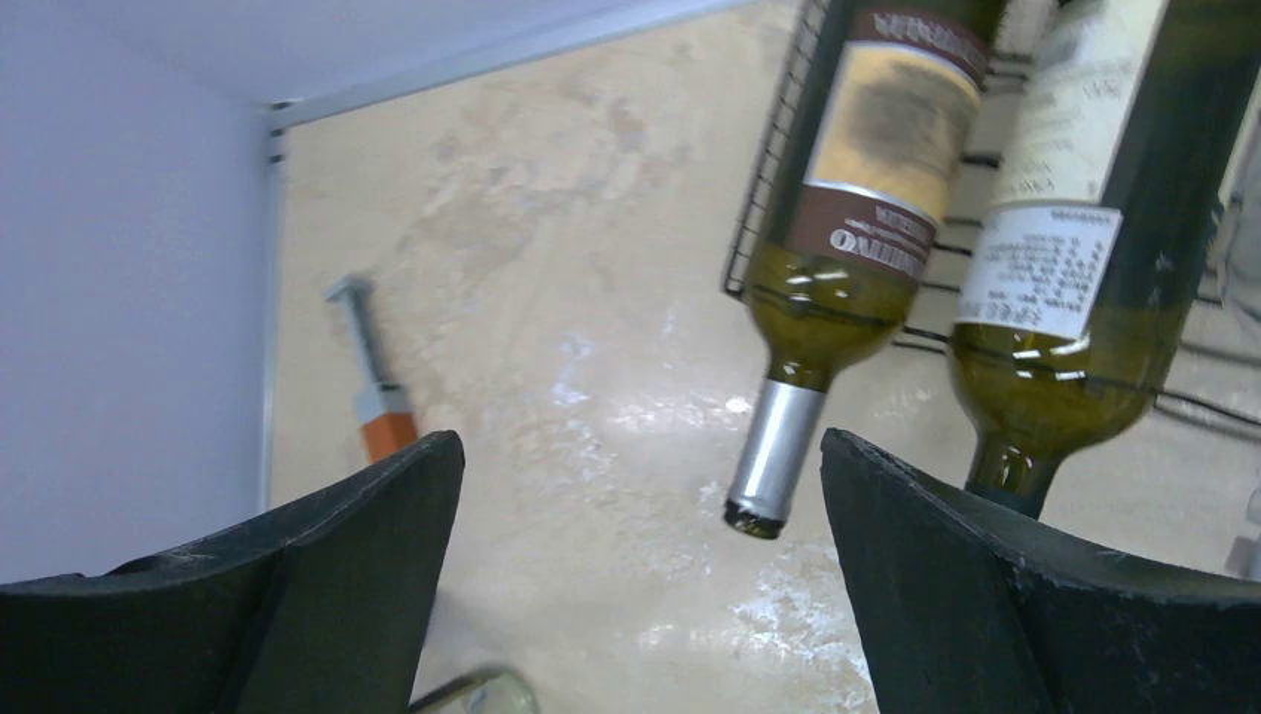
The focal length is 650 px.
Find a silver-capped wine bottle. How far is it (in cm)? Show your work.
Pixel: (855, 164)
Edges: (762, 231), (919, 281)
Span in the image = √((919 - 762)² + (281 - 231)²) = 165 px
True span ≈ 6.7 cm
Distance = focal length · true span / span in the image = 650 · 6.7 / 165 = 26.4 cm
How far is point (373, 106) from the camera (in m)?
0.624
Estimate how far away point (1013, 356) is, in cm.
23.3
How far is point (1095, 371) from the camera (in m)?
0.220
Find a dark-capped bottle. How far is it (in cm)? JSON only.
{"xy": [1108, 179], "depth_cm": 21.7}
